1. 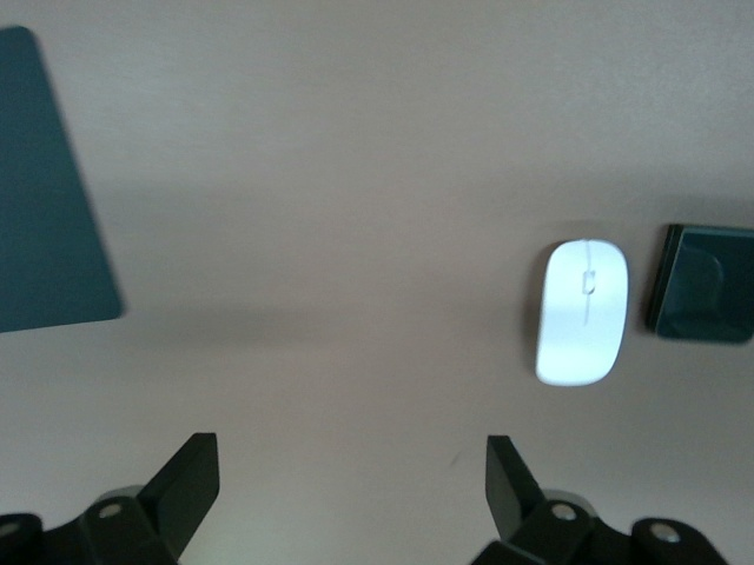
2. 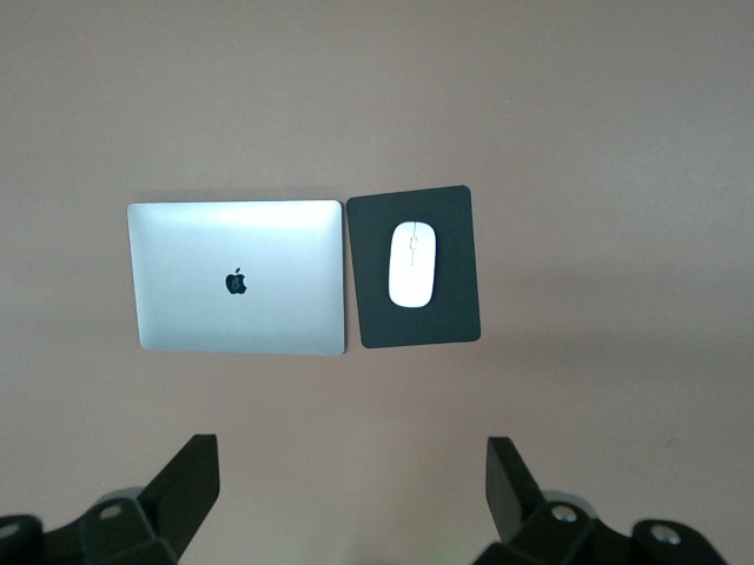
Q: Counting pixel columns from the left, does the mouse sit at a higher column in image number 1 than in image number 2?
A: yes
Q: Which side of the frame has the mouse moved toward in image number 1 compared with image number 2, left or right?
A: right
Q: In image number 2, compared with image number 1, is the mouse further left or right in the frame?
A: left
